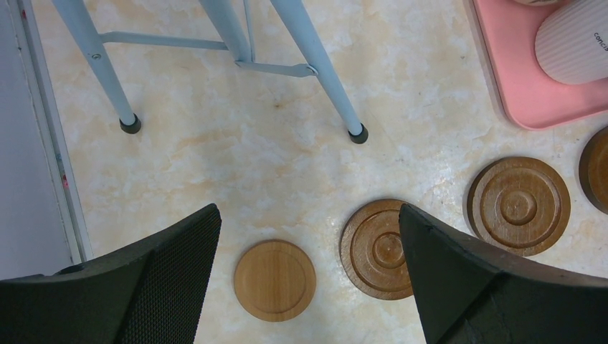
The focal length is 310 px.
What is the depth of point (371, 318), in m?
0.345
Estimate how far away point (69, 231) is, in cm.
39.0
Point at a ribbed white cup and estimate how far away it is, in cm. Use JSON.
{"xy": [571, 44], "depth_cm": 30.0}
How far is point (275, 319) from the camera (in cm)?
33.8
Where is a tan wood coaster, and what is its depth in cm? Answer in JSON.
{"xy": [518, 202], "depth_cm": 33.9}
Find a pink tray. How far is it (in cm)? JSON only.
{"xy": [543, 103], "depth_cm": 34.3}
